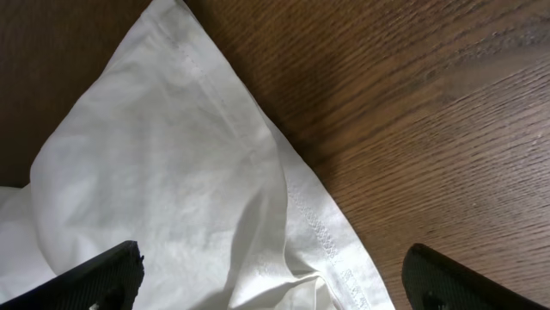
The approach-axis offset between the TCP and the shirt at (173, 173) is 70 millimetres.
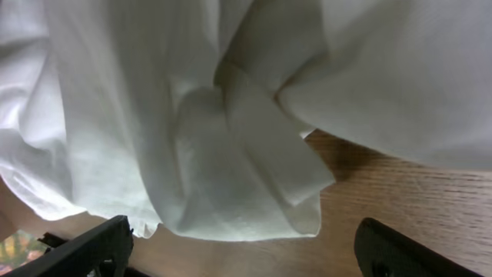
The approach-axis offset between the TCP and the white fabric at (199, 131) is 10 millimetres.
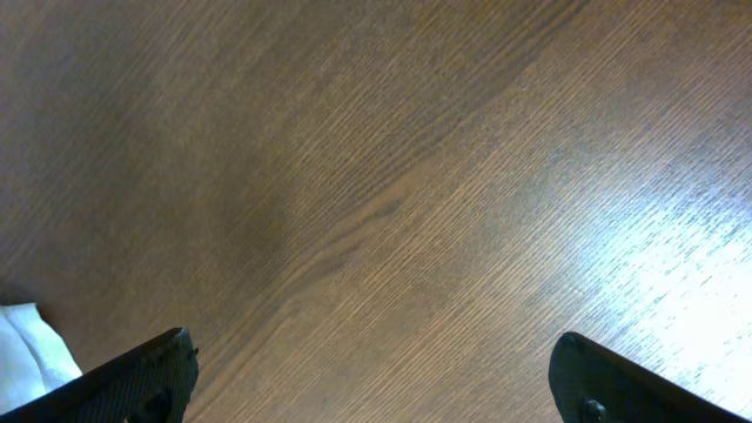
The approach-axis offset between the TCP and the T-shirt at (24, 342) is 130 millimetres.
